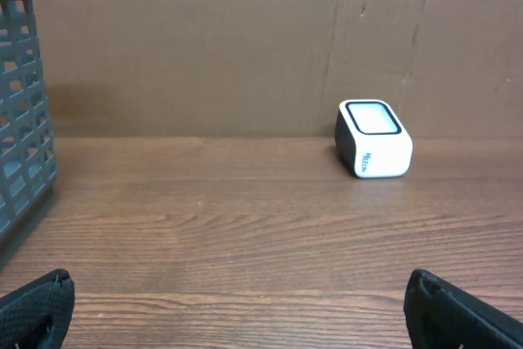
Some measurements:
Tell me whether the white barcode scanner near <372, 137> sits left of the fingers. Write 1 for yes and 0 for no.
0
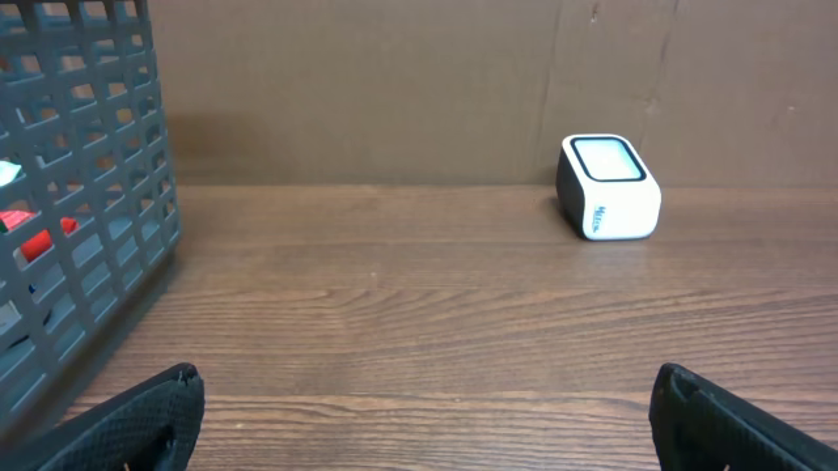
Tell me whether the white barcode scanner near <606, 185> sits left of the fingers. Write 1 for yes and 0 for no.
0
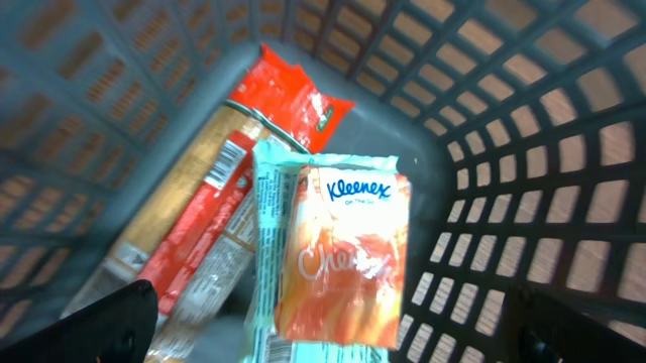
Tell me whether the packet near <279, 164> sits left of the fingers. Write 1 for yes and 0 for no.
1
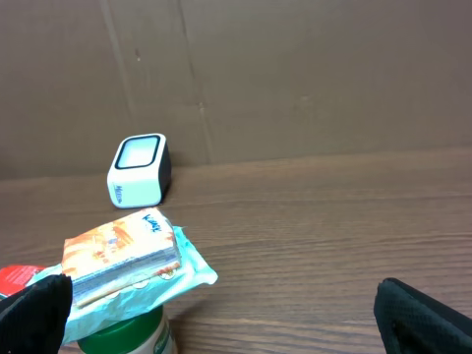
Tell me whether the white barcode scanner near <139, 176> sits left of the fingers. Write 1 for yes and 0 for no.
1
